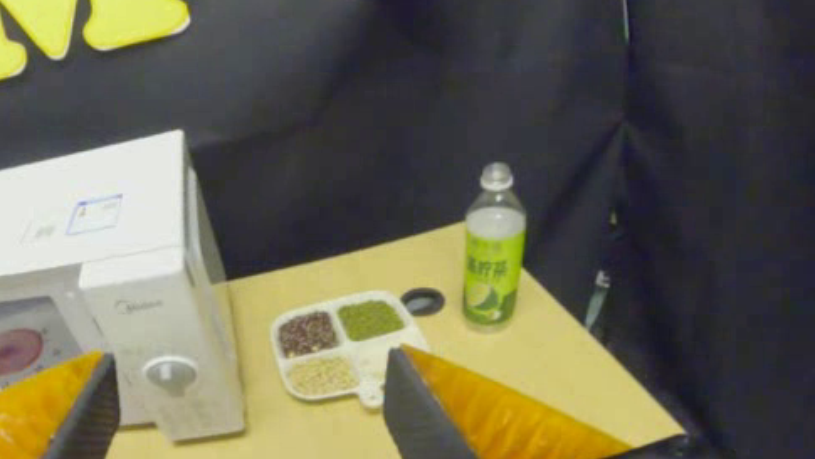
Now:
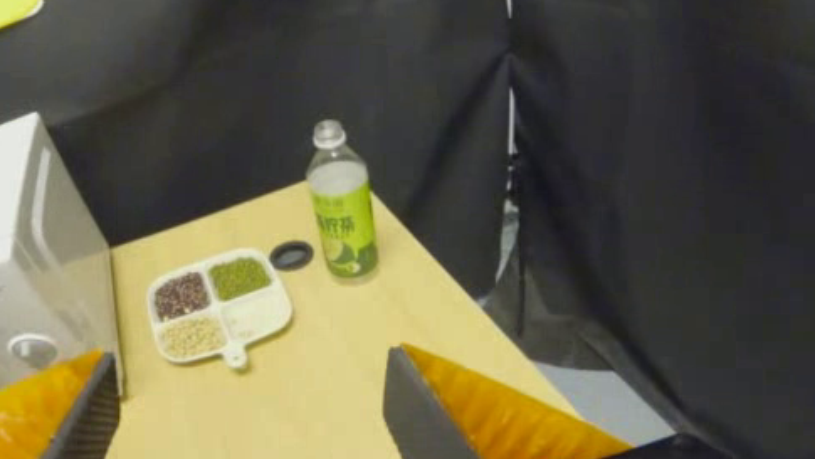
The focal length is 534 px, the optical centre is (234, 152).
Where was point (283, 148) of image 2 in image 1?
[413, 197]
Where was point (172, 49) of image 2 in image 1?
[315, 85]
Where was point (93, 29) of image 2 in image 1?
[236, 55]
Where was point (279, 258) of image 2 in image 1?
[410, 303]
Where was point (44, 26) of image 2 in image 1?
[187, 45]
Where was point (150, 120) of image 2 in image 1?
[282, 154]
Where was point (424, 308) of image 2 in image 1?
[560, 361]
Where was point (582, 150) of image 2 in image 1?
[684, 217]
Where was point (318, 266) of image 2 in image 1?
[451, 313]
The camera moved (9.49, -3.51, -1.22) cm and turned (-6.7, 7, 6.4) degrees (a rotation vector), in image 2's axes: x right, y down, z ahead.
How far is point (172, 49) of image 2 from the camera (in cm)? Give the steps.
In image 1: (315, 85)
Lens distortion: too large to triangulate
Estimated depth: about 73.5 cm
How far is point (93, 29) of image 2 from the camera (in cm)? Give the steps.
In image 1: (236, 55)
Lens distortion: too large to triangulate
Estimated depth: about 70.3 cm
